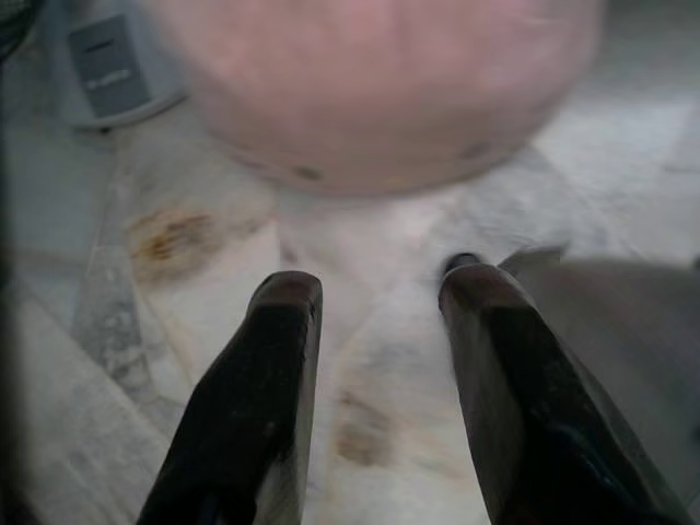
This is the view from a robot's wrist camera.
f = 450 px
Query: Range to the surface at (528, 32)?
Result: Approx. 36.6 cm
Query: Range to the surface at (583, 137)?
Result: Approx. 58.3 cm
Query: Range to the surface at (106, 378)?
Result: Approx. 72.1 cm
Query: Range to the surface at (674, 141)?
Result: Approx. 56.7 cm
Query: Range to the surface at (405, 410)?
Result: Approx. 62.9 cm
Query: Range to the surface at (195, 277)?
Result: Approx. 68.9 cm
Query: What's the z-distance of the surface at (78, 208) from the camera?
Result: Approx. 76.0 cm
